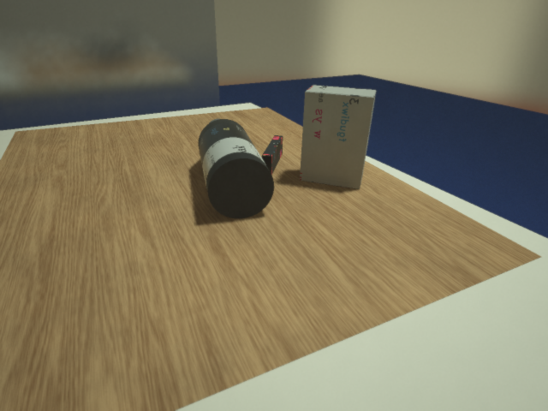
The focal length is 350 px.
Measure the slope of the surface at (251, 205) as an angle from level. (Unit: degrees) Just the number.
90
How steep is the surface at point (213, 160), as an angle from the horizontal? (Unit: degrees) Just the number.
46
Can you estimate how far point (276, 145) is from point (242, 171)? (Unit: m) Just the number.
0.128
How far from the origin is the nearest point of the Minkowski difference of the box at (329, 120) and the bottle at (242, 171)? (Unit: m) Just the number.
0.047
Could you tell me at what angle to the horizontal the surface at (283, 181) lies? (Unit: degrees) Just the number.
0
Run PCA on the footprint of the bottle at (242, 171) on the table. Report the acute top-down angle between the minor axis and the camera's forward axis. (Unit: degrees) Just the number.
75
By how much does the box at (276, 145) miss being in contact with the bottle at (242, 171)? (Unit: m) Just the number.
0.009
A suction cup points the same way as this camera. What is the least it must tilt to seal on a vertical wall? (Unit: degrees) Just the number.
29
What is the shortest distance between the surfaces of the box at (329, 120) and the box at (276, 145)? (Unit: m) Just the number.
0.033
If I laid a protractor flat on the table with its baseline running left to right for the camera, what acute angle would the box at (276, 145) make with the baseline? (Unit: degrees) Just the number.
79
